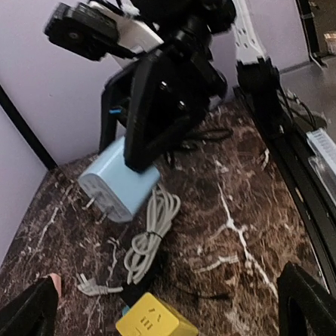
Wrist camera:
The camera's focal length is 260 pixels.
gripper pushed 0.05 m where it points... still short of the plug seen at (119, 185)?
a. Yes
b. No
a
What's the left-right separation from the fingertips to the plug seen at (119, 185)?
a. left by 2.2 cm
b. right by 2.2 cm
a
